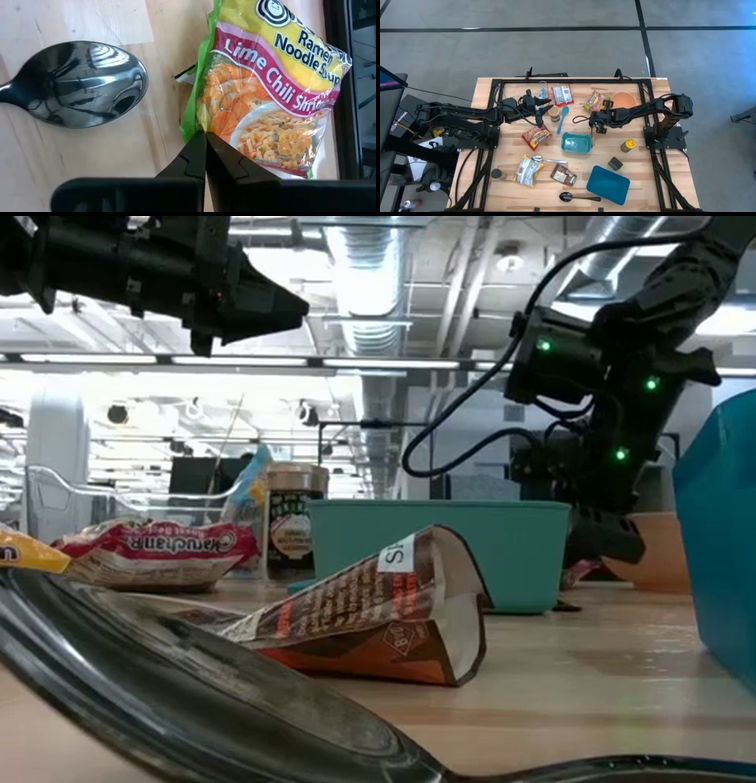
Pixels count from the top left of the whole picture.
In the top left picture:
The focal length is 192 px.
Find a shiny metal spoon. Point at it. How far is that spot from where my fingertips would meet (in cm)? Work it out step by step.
Where the fingertips would meet: at (206, 139), depth ≈ 10.9 cm
Shiny metal spoon: at (77, 85), depth ≈ 7.9 cm
Forward = object depth - fingertip depth = 7.9 - 10.9 = -3.0 cm
Right of the fingertips ≈ -5.6 cm
Down from the fingertips ≈ -2.7 cm
Straight-line distance = sqrt(forward^2 + right^2 + down^2) = sqrt((-3.0)^2 + (-5.6)^2 + (-2.7)^2) = 6.9 cm
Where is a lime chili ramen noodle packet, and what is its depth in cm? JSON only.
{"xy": [270, 93], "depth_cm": 11.5}
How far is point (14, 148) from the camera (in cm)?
7.9
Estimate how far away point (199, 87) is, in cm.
10.7
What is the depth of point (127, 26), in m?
0.103
